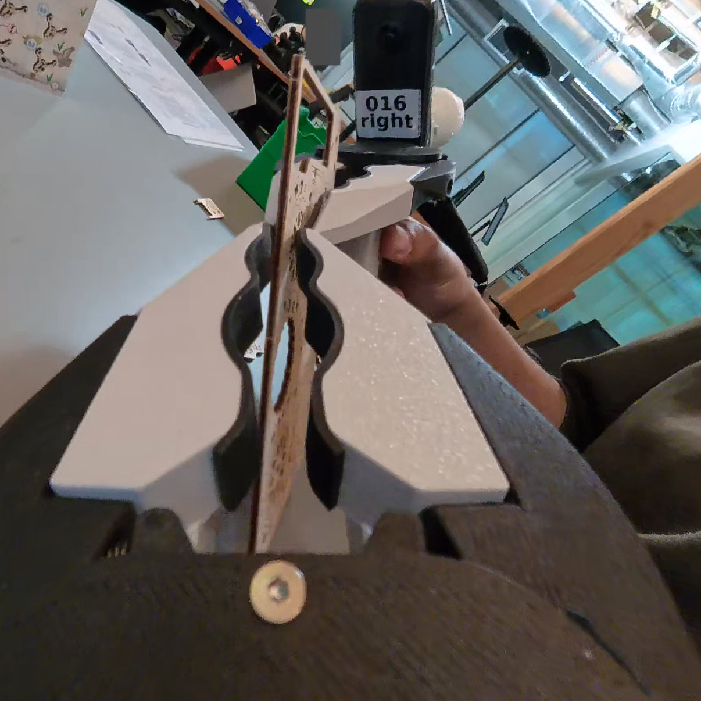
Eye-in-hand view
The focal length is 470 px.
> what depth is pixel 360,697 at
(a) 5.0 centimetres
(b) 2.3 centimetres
a
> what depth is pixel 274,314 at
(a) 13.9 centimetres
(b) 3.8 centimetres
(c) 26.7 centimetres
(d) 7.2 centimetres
a
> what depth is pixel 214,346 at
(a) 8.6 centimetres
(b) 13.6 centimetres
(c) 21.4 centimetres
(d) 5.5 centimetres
a
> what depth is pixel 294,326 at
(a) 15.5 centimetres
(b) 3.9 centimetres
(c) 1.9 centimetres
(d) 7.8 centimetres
a
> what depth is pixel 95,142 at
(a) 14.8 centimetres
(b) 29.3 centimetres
b
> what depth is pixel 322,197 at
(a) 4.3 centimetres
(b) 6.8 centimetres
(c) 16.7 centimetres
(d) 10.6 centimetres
c
